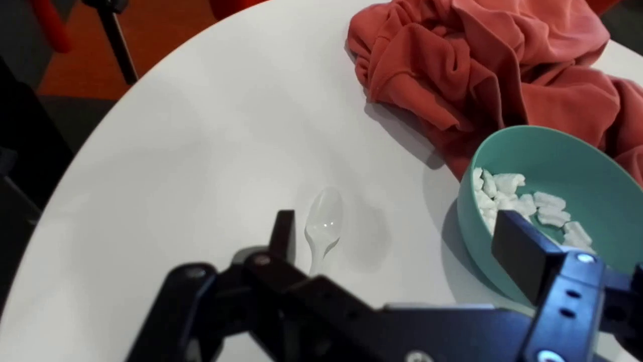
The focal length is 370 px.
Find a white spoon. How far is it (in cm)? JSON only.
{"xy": [324, 221], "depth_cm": 31.7}
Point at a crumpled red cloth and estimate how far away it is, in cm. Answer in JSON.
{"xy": [452, 66], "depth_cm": 35.5}
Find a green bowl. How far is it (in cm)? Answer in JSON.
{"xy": [475, 251], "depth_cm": 30.0}
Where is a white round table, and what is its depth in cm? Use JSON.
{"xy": [191, 166], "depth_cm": 32.1}
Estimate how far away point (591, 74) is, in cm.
38.7
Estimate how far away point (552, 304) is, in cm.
8.4
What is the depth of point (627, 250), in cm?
32.1
